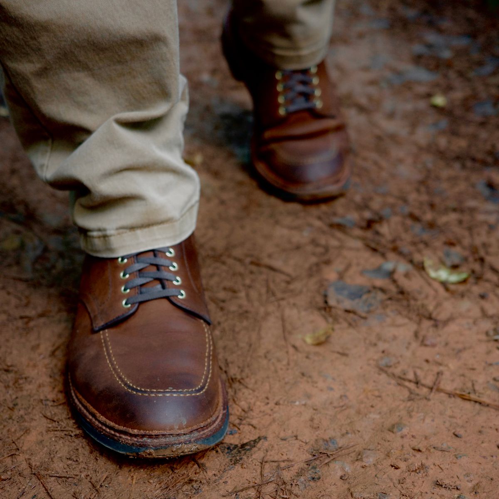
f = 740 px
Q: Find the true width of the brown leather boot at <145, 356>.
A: 10.7 centimetres.
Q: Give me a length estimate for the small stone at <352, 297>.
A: 4.9 centimetres.
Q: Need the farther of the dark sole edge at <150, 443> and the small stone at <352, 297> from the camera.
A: The small stone.
